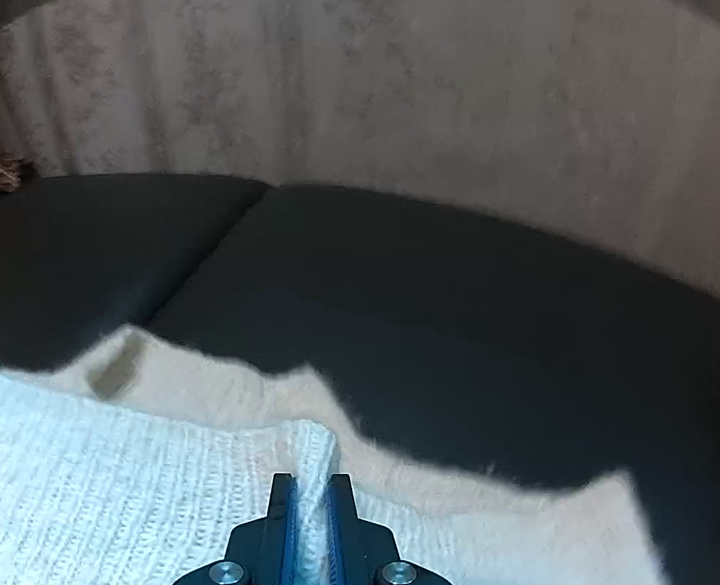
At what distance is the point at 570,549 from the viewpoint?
0.136 metres

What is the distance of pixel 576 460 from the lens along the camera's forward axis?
6.65 inches

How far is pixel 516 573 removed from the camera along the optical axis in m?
0.128

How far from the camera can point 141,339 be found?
21.0 cm

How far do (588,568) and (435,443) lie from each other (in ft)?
0.282

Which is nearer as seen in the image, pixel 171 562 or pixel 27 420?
pixel 171 562

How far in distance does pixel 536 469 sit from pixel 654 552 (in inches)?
2.82

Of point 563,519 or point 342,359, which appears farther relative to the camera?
point 342,359

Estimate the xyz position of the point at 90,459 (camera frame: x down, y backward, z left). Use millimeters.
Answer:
(65, -142, 108)

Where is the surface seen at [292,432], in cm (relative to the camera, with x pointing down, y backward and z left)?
(5.3, -15.9, 2.5)

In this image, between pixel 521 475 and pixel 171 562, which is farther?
pixel 521 475

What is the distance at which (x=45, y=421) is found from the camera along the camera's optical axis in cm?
15.2

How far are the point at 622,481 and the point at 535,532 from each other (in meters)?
0.055

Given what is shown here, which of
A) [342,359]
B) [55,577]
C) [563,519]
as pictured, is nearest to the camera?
[55,577]

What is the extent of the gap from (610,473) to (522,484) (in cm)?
4.8

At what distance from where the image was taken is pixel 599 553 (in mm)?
135

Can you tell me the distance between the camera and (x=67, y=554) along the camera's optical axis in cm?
10.6

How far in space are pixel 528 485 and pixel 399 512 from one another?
0.058 m

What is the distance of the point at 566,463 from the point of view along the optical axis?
0.167 meters

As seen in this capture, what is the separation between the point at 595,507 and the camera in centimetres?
15.1

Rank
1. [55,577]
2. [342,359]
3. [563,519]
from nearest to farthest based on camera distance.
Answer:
1. [55,577]
2. [563,519]
3. [342,359]

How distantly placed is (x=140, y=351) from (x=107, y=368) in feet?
0.065

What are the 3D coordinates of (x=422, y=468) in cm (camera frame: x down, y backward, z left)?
(7.0, -16.5, -2.6)
